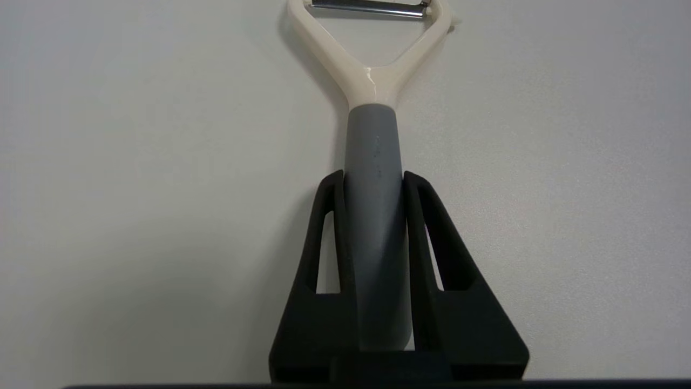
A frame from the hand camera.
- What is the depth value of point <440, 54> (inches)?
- 5.9 inches
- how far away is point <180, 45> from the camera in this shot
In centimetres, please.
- 14.5 centimetres
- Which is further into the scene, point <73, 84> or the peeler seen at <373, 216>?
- point <73, 84>
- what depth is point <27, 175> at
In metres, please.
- 0.131 metres
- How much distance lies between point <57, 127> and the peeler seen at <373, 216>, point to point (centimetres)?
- 12.9 centimetres
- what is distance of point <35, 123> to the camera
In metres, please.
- 0.135 metres
